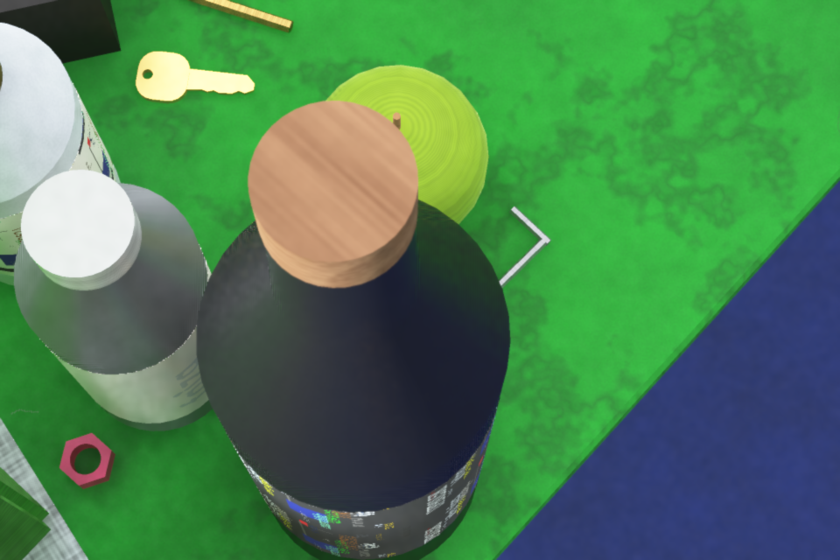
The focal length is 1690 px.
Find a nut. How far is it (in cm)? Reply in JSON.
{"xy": [72, 454], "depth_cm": 58.1}
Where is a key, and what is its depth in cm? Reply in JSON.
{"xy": [184, 79], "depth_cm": 62.2}
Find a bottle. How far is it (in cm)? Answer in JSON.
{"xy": [115, 295], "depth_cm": 46.6}
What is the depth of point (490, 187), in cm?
61.5
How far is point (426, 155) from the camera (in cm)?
55.8
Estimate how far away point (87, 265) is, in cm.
44.5
